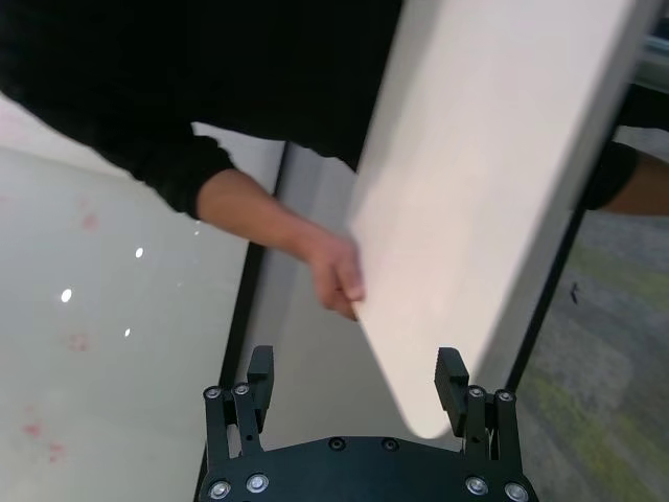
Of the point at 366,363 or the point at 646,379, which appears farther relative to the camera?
the point at 366,363

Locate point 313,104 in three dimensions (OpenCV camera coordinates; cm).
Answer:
(-2.4, -21.5, 58.3)

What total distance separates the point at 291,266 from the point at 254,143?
403 mm

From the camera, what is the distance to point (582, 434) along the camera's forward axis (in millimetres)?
1066

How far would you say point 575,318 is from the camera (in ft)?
3.903

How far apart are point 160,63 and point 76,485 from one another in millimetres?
1688

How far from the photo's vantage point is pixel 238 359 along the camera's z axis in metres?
1.411

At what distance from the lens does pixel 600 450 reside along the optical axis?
1001 mm

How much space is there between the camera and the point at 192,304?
4.509ft

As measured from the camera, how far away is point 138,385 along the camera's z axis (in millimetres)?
1439

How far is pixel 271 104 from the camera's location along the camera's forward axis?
1.888 ft

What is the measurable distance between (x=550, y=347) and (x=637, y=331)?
0.330 metres

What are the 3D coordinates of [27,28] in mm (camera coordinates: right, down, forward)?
(-355, -266, 479)

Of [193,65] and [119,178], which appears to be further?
[119,178]

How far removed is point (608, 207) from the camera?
2.387ft

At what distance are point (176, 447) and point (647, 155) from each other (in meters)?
1.637

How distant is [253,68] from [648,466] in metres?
1.098

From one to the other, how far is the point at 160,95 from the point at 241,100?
0.348 ft

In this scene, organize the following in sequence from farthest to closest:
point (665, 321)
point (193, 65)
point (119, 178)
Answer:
point (119, 178) > point (665, 321) > point (193, 65)

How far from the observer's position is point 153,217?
1303 mm

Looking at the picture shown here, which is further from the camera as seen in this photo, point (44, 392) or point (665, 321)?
point (44, 392)

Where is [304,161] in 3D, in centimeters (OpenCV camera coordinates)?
(-7.8, -29.4, 129.0)

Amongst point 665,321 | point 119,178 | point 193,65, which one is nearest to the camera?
point 193,65
